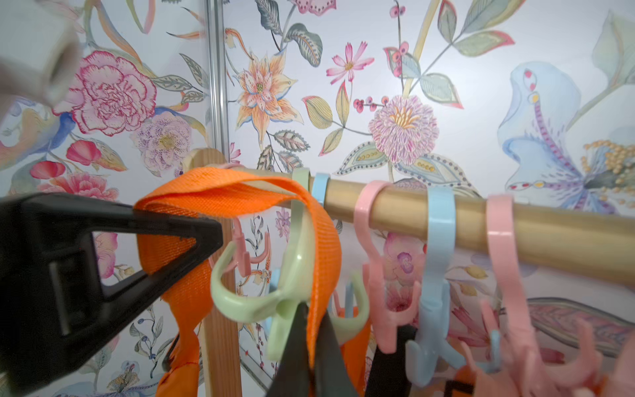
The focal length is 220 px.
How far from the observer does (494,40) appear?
263 millimetres

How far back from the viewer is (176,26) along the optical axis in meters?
0.520

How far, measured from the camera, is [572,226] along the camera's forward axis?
3.80 inches

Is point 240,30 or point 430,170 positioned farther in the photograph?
point 240,30

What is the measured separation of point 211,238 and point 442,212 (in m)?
0.132

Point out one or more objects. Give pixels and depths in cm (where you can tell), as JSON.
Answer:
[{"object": "green hook", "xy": [240, 304], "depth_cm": 9.4}, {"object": "strap", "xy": [240, 192]}]

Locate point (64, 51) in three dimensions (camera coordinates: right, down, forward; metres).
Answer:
(-0.093, -0.049, 0.083)

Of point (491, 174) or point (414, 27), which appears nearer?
point (491, 174)

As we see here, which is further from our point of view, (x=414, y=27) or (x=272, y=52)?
(x=272, y=52)

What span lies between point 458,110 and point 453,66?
53 mm

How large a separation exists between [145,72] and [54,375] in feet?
1.876

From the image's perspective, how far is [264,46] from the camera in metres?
0.496

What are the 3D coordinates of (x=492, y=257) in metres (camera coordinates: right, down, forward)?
(0.088, 0.030, 0.107)

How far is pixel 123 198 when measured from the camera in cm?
47.9

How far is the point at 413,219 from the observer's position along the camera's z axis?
129 mm

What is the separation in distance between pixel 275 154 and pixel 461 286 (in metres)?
0.418

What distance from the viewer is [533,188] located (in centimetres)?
25.9

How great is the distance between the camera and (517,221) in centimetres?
10.5
